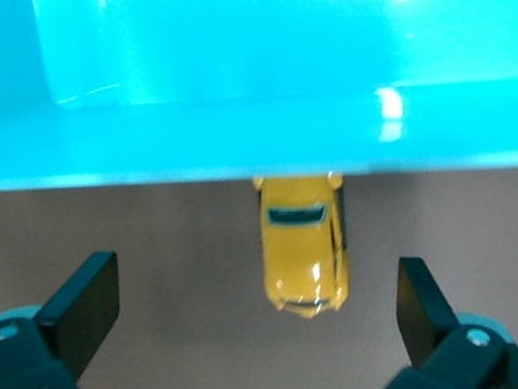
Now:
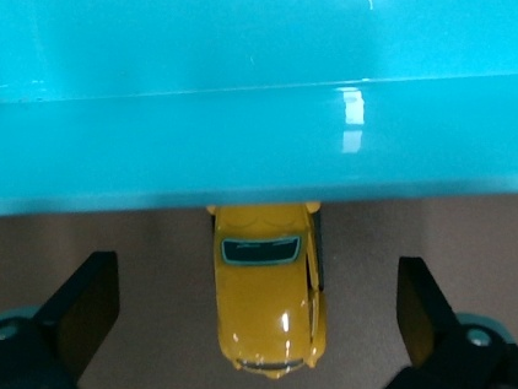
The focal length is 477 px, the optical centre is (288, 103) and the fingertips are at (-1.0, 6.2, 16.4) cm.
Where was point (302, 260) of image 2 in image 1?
[327, 224]
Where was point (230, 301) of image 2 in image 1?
[273, 255]
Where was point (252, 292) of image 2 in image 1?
[290, 249]
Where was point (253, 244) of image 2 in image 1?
[290, 212]
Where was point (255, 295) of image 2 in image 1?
[293, 250]
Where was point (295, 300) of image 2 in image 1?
[323, 255]
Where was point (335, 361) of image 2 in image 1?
[358, 308]
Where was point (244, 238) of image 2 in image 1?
[283, 207]
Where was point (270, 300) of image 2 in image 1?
[304, 254]
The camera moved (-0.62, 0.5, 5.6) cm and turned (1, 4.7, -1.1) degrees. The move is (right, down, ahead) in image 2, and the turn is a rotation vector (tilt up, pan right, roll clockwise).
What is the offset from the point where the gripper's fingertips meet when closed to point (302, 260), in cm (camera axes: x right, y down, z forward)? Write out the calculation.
Match in image 1: (327, 224)
Lens distortion: small
With the camera's turn undone = (327, 224) rotated by (-1, -4.7, 1.1) degrees = (285, 233)
Parallax in y = 233 − 260 = -27 px
Pixels from centre = 233 − 103 = 130 px
Depth = (focal length × move down − pixels from centre × move ahead) ÷ parallax = (477 × 0.5 − 130 × 5.6) ÷ (-27) = (238.5 − 728) ÷ (-27) = -489.5 ÷ (-27) = 18.1 cm
Right of the camera = (x − centre x) × depth ÷ focal length = (302 − 288) × 18.1 ÷ 477 = 0.5 cm
Down from the camera = (y − centre y) × depth ÷ focal length = (260 − 103) × 18.1 ÷ 477 = 6.0 cm
Offset = (right, down, depth) − fingertips = (0.5, 6.0, 18.1) − (-1.0, 6.2, 16.4) = (1.5, -0.2, 1.7) cm
If I closed now, would that point be between the fingertips? no
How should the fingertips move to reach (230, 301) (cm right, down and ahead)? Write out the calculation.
Match in image 1: (273, 255)
Lens distortion: small
With the camera's turn undone = (273, 255) rotated by (-1, -4.7, 1.1) degrees = (230, 265)
Parallax in y = 265 − 301 = -36 px
Pixels from centre = 265 − 103 = 162 px
Depth = (focal length × move down − pixels from centre × move ahead) ÷ parallax = (477 × 0.5 − 162 × 5.6) ÷ (-36) = (238.5 − 907.2) ÷ (-36) = -668.7 ÷ (-36) = 18.6 cm
Right of the camera = (x − centre x) × depth ÷ focal length = (230 − 288) × 18.6 ÷ 477 = -2.3 cm
Down from the camera = (y − centre y) × depth ÷ focal length = (301 − 103) × 18.6 ÷ 477 = 7.7 cm
Offset = (right, down, depth) − fingertips = (-2.3, 7.7, 18.6) − (-1.0, 6.2, 16.4) = (-1.3, 1.5, 2.2) cm
If I closed now, would that point be between the fingertips? no
